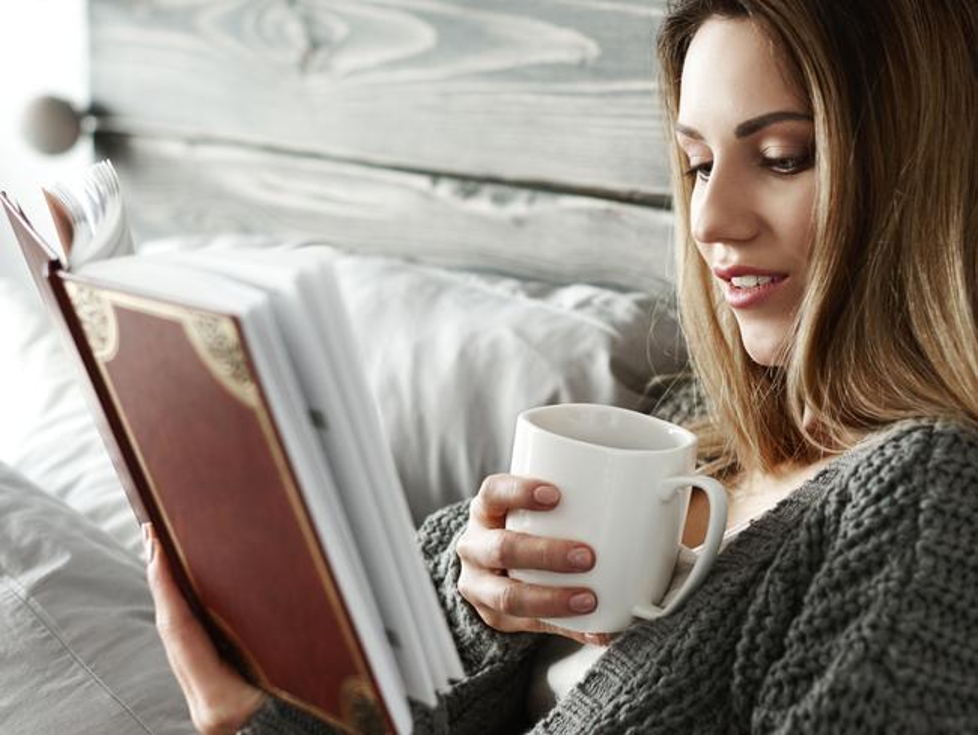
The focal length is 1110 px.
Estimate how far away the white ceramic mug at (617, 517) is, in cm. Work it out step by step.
Opposite edges: (613, 406), (613, 633)
Physical size ≈ 13.7 cm
Size in pixels = 633 - 406 = 227 px
Distance = focal length * physical size / size in pixels = 1110 * 13.7 / 227 = 67.0 cm
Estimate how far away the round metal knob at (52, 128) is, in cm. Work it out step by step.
Opposite edges: (21, 125), (83, 125)
Physical size ≈ 10.8 cm
Size in pixels = 83 - 21 = 62 px
Distance = focal length * physical size / size in pixels = 1110 * 10.8 / 62 = 193.4 cm
